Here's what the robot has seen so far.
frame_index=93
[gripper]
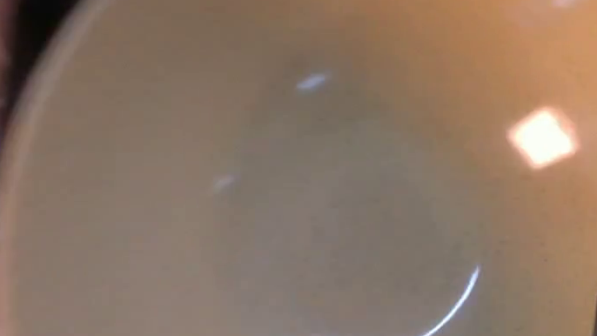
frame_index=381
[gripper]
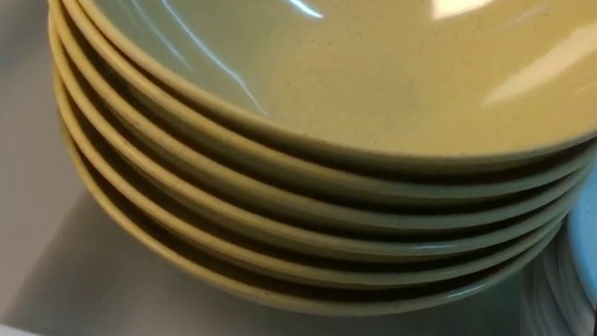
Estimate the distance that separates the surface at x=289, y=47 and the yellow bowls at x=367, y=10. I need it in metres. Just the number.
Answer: 0.045
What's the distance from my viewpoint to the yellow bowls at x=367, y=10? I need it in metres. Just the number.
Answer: 0.375
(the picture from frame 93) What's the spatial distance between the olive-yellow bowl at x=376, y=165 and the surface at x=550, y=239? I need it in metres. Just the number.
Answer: 0.070
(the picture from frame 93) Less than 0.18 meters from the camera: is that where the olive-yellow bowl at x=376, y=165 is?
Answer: No.
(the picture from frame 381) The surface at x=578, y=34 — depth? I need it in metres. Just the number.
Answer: 0.317
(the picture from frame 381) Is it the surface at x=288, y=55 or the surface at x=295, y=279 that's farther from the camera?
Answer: surface at x=288, y=55
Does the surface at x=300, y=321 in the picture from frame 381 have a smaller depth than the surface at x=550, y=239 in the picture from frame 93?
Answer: No.
